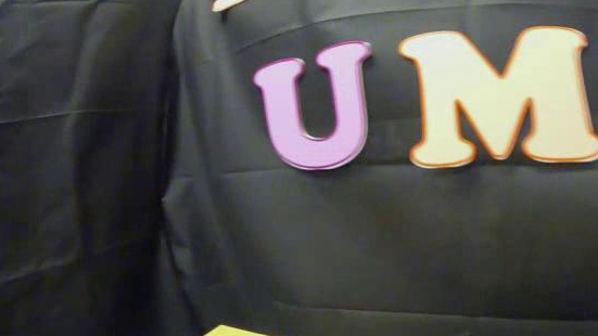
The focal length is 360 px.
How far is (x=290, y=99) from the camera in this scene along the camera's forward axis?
2.734 feet

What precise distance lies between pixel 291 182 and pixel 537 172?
1.712 ft

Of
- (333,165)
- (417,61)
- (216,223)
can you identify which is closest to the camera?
(417,61)

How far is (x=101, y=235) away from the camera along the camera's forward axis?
950 mm

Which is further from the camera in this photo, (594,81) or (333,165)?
(333,165)

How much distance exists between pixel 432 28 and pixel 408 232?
48.8 cm

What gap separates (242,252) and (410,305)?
0.464m

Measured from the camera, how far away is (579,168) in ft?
1.631

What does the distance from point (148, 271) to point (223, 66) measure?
2.391ft

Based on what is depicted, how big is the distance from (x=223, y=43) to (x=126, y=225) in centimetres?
65.9

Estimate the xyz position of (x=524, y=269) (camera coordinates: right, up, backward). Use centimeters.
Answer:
(41.6, -19.5, -54.1)

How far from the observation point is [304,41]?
82.2 cm

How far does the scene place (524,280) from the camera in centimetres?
54.0

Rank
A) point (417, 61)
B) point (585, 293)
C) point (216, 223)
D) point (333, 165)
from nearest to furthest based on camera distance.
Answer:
1. point (585, 293)
2. point (417, 61)
3. point (333, 165)
4. point (216, 223)

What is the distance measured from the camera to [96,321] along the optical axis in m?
0.858

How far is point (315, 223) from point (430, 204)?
0.264 meters

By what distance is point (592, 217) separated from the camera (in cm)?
47.6

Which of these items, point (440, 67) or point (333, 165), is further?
point (333, 165)

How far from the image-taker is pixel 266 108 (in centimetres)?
86.9

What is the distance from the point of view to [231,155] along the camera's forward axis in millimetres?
926

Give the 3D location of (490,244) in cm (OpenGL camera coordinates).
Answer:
(35.4, -14.9, -58.3)

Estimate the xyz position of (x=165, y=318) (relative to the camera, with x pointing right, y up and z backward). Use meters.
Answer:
(-0.460, -0.501, -1.009)
